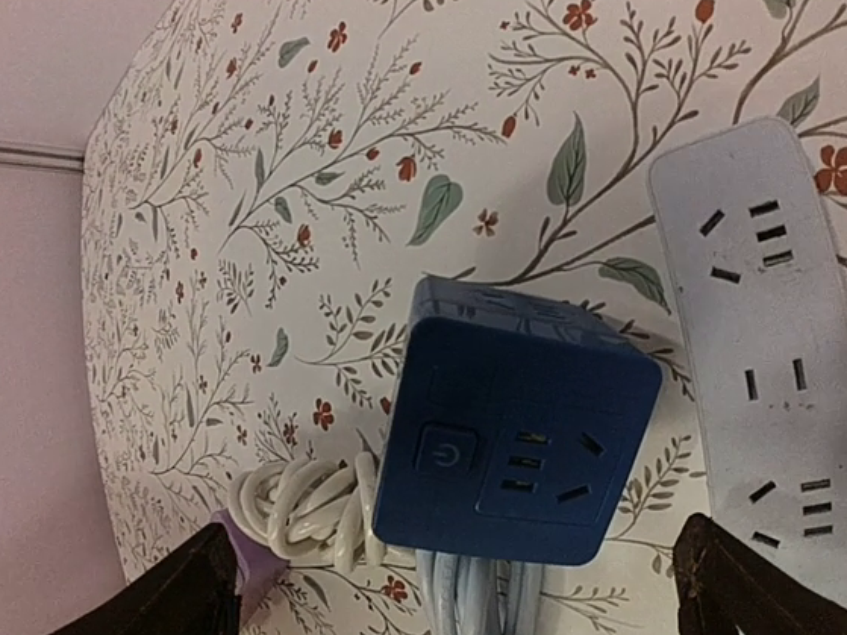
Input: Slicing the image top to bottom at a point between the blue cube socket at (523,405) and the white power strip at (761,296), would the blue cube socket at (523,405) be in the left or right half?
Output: Left.
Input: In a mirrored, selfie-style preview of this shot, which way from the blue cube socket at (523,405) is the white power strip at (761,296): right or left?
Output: Left.
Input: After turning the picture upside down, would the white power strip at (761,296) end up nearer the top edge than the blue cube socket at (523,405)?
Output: No.
